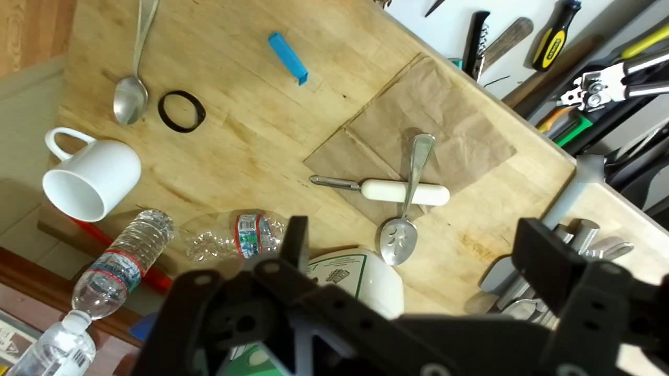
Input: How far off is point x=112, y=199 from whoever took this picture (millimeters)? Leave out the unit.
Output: 541
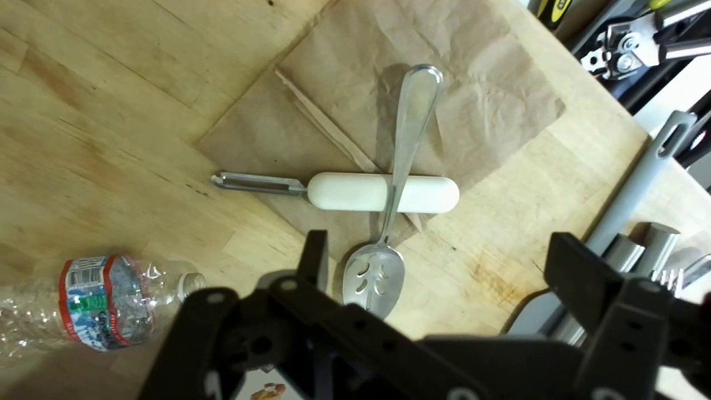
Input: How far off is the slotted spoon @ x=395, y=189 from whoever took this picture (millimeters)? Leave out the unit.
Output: 299
